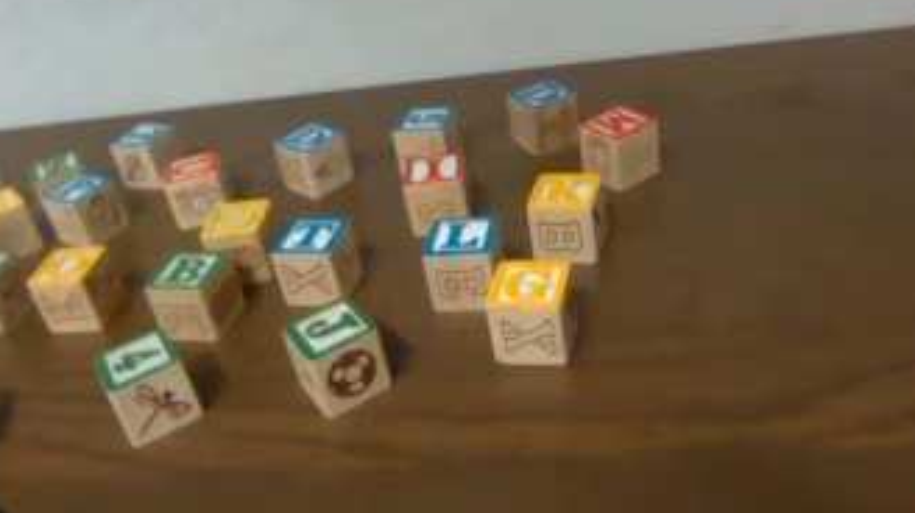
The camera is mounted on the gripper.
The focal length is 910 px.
> Edge to edge, how wide is the block at [333, 338]? Use a full sentence.
The breadth of the block at [333, 338] is about 3.4 cm.
